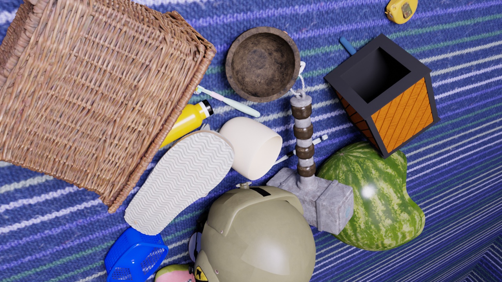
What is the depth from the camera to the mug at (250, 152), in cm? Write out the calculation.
Opposite edges: (221, 128), (274, 163)
Actual span across the view ≈ 11.9 cm
Span in the image = sqrt((274 - 221)^2 + (163 - 128)^2) = 64 px
Focal length ≈ 360 px
Depth = focal length * actual span / span in the image = 360 * 11.9 / 64 = 66.9 cm
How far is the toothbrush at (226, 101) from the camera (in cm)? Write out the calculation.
Opposite edges: (196, 89), (260, 114)
Actual span across the view ≈ 12.3 cm
Span in the image = sqrt((260 - 196)^2 + (114 - 89)^2) = 69 px
Depth = focal length * actual span / span in the image = 360 * 12.3 / 69 = 64.2 cm
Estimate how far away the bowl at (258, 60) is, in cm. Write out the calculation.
Opposite edges: (225, 64), (300, 64)
Actual span across the view ≈ 12.4 cm
Span in the image = 300 - 225 = 75 px
Depth = focal length * actual span / span in the image = 360 * 12.4 / 75 = 59.5 cm
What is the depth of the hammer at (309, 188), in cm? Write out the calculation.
Opposite edges: (291, 89), (350, 219)
Actual span across the view ≈ 28.3 cm
Span in the image = sqrt((350 - 291)^2 + (219 - 89)^2) = 143 px
Depth = focal length * actual span / span in the image = 360 * 28.3 / 143 = 71.2 cm
